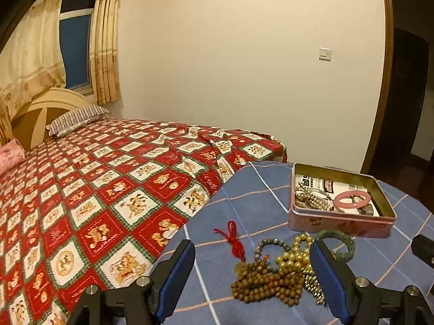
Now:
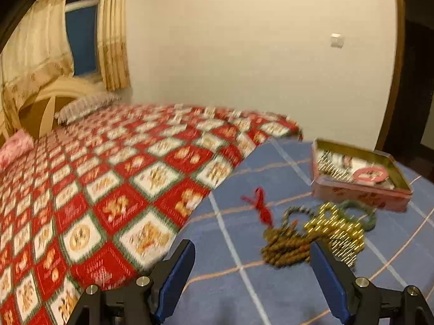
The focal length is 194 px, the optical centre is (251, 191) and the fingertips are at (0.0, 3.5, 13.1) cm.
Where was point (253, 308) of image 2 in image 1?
out of view
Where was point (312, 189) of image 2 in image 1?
[288, 219]
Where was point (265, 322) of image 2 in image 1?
out of view
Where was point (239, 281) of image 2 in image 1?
[208, 316]
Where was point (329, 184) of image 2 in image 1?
[305, 214]
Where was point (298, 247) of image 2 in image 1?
[268, 283]
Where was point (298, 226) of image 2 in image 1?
[270, 260]
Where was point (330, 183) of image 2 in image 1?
[307, 213]
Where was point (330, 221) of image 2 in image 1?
[305, 254]
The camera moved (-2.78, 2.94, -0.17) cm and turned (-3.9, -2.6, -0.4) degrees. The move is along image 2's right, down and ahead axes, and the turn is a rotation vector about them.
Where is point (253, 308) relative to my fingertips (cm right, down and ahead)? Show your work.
Match in image 1: out of view, so can't triangulate
Depth ≈ 16.8 cm
Right of the camera ≈ 0.2 cm
Down from the camera ≈ 11.7 cm
Offset = (right, down, depth) − fingertips = (0.2, 11.7, 16.8) − (0.0, 3.5, 13.1) = (0.2, 8.2, 3.7) cm
Between the fingers? no
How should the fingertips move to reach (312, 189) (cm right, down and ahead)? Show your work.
Match in image 1: (288, 219)
Lens distortion: small
With the camera's turn undone = (288, 219) rotated by (3.9, 2.6, 0.4) degrees = (297, 206)
Parallax in y = 206 − 189 = 17 px
Pixels from centre = 206 − 191 = 15 px
Depth = (focal length × move down − pixels from centre × move ahead) ÷ parallax = (194 × 2.94 − 15 × (-0.17)) ÷ 17 = (570.36 − (-2.55)) ÷ 17 = 572.91 ÷ 17 = 33.7 cm
Right of the camera ≈ 11.0 cm
Down from the camera ≈ -0.4 cm
Offset = (right, down, depth) − fingertips = (11.0, -0.4, 33.7) − (0.0, 3.5, 13.1) = (11.0, -3.9, 20.6) cm
Between the fingers? no
